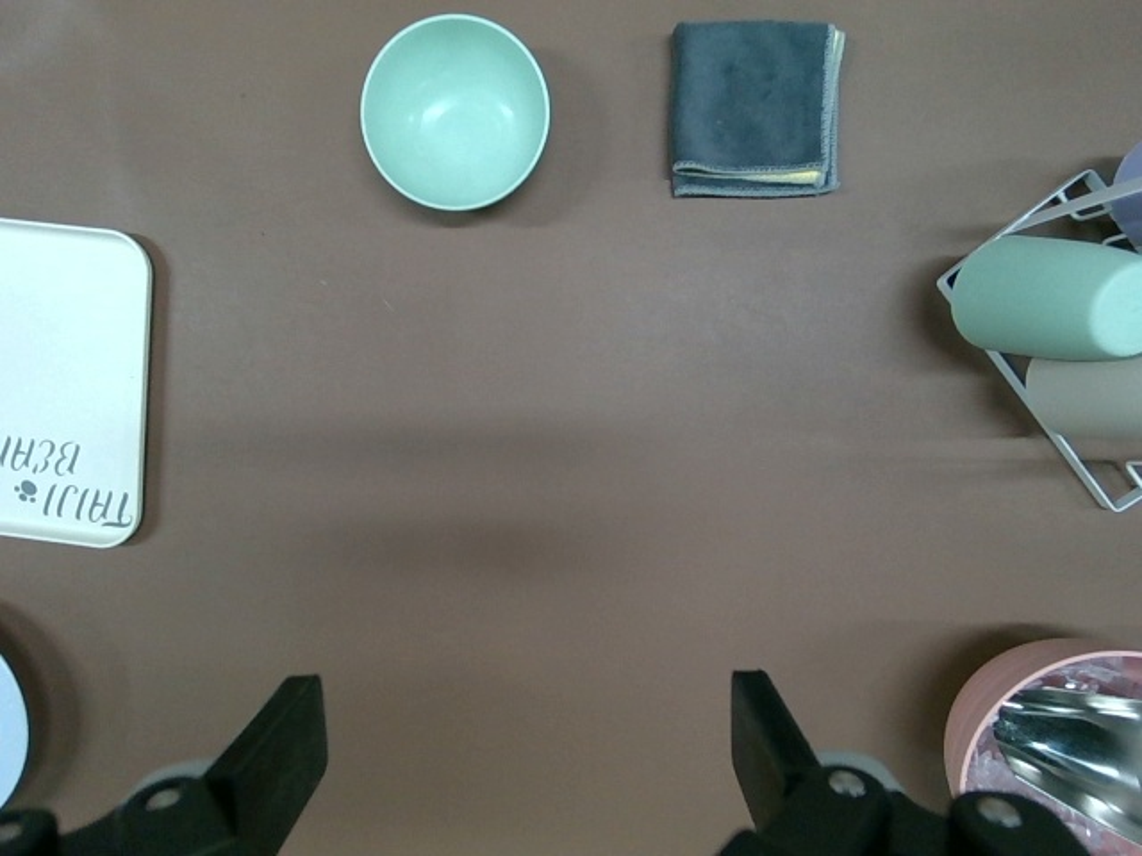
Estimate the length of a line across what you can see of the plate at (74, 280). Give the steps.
Physical size ≈ 26.8 cm
Edges: (75, 227), (75, 544)
Size in the image = 544 - 227 = 317 px
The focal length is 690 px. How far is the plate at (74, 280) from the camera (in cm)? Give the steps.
Depth = focal length × physical size / size in the image = 690 × 26.8 / 317 = 58.3 cm
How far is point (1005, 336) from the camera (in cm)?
43.7
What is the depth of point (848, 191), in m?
0.523
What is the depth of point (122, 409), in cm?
57.6
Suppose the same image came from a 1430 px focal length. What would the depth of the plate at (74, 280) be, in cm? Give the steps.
Depth = focal length × physical size / size in the image = 1430 × 26.8 / 317 = 120.9 cm
